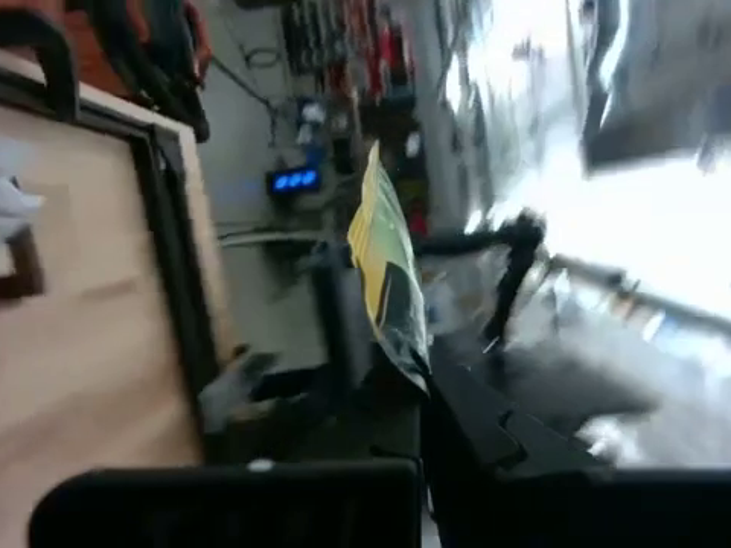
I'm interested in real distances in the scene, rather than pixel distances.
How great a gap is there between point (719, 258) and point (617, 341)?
96.2cm

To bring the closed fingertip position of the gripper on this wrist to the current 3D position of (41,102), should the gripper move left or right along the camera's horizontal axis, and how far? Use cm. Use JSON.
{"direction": "left", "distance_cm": 25.7}

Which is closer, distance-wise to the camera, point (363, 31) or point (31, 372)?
point (31, 372)

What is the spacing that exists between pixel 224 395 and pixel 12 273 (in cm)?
36.2

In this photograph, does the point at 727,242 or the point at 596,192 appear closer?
the point at 727,242

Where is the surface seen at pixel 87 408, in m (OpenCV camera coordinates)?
(-0.220, 0.107, 0.391)

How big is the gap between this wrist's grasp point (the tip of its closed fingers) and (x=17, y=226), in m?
0.248

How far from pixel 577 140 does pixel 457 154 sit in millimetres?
1215

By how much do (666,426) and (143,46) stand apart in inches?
135.53

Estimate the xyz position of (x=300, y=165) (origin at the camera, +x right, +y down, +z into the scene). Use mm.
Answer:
(-631, -1065, 4861)

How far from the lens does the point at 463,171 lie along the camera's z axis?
16.098ft

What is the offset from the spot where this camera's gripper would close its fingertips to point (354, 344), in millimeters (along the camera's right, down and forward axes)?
(-34, 115, 837)

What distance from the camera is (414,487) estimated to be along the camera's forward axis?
37 millimetres

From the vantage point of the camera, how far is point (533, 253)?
97.0 cm

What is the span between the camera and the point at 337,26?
496.4cm

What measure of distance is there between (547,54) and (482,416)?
16.219 ft

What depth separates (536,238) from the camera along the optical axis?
95.7 centimetres

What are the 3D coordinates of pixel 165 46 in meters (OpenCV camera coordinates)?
(-0.546, -0.621, 1.355)

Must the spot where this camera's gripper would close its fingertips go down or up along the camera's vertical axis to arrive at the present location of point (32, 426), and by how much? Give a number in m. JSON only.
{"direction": "down", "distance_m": 0.084}

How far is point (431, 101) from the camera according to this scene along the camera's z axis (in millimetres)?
4910

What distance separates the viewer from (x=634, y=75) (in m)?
3.385

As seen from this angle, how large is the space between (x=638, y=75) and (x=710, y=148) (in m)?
0.840

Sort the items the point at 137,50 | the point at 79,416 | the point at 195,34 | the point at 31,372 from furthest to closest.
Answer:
the point at 195,34 > the point at 137,50 > the point at 79,416 > the point at 31,372

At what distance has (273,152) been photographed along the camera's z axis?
4.563 m

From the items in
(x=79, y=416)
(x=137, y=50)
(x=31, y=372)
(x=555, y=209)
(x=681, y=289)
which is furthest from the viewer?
(x=555, y=209)

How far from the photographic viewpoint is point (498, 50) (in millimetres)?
4694

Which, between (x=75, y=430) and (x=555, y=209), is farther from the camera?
(x=555, y=209)
